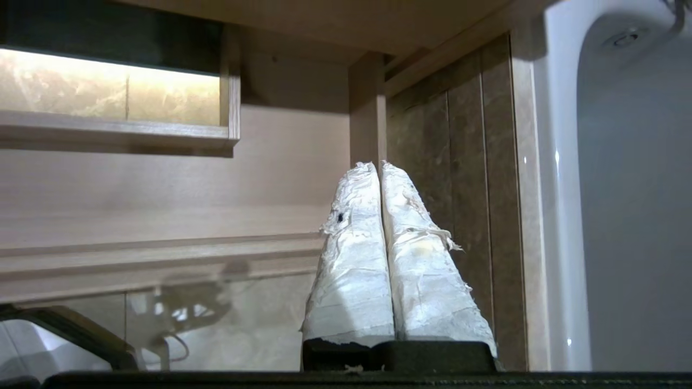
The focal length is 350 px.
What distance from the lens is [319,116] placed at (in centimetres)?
70.1

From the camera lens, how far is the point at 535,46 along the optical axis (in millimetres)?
527

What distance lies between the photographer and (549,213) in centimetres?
50.6

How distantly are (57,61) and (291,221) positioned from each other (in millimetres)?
450

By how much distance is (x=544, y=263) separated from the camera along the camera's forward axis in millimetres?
508

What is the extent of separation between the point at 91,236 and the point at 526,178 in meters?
0.653

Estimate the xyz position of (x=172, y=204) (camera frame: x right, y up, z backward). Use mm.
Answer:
(-290, -16, -570)

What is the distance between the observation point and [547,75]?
51.9cm

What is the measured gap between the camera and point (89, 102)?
1.812ft

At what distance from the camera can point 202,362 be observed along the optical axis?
0.794 m

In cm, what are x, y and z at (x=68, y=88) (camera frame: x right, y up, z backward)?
(-44.0, 16.7, -54.3)

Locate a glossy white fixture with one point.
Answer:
(622, 188)

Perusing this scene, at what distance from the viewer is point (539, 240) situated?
20.07 inches

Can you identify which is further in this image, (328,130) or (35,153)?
(328,130)

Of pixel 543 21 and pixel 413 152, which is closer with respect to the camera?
pixel 543 21

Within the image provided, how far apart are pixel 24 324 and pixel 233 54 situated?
49.2cm

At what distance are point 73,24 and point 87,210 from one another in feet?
0.992
